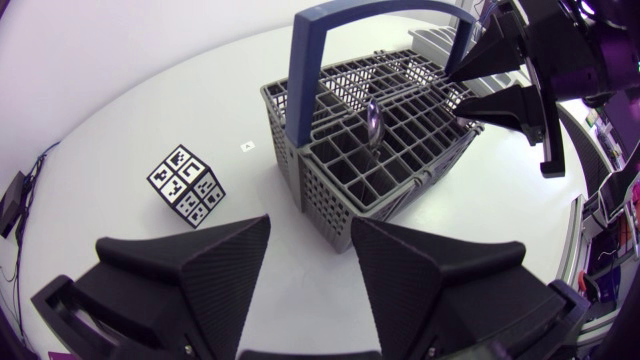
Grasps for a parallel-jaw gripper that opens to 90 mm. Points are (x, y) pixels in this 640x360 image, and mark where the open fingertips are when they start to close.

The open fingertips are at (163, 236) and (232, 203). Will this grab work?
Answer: No

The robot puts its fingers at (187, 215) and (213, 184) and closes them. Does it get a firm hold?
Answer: No

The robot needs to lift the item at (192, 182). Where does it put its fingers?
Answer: [[157, 202], [221, 172]]

